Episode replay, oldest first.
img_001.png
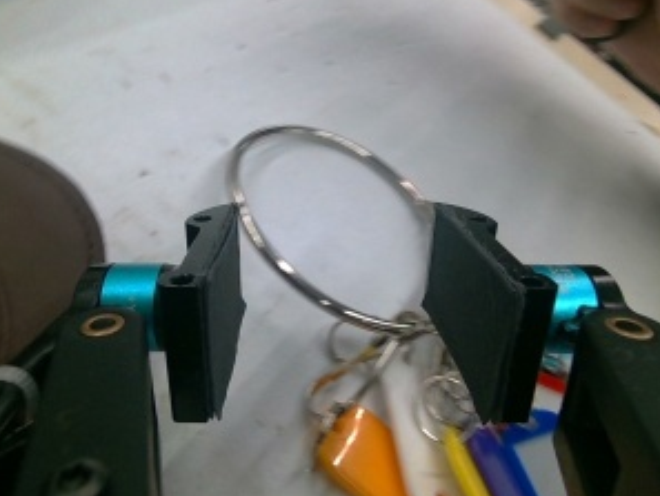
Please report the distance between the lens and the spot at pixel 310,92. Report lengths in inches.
7.9 inches
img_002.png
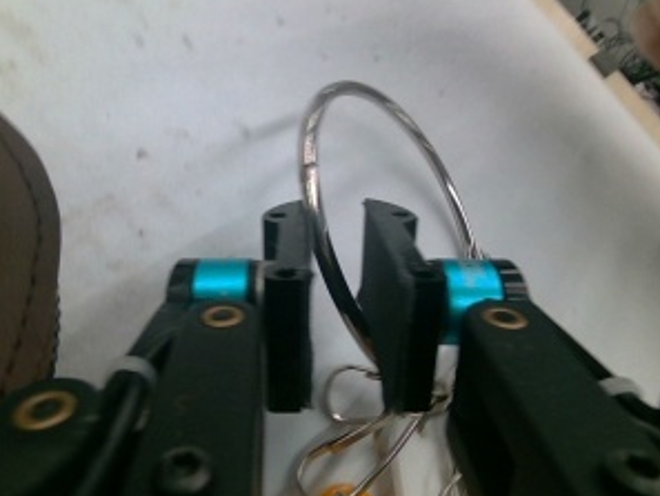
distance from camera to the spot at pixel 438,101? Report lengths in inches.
7.9 inches
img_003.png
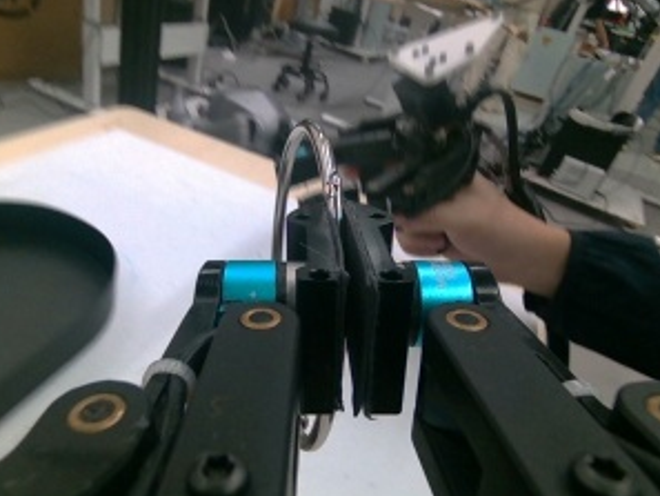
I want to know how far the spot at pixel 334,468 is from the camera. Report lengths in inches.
10.6 inches
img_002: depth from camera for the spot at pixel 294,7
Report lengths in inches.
6.9 inches
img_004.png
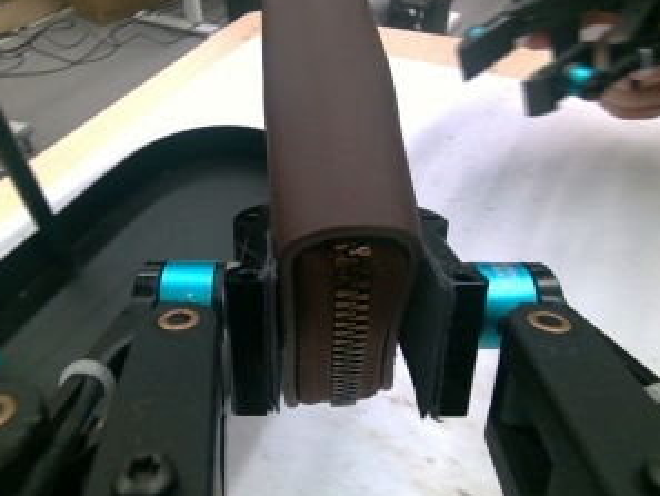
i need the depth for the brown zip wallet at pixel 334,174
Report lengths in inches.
3.3 inches
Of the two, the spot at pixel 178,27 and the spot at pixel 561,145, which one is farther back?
the spot at pixel 178,27
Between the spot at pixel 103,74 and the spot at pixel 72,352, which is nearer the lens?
the spot at pixel 72,352
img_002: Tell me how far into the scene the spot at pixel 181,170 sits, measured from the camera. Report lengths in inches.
4.7 inches
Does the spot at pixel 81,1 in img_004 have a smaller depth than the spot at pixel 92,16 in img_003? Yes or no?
no
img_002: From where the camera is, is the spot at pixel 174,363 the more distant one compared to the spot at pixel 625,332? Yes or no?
no
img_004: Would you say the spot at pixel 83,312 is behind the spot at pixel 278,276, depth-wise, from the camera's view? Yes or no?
yes
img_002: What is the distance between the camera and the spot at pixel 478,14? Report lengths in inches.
10.3 inches
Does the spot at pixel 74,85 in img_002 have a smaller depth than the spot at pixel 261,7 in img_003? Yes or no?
yes
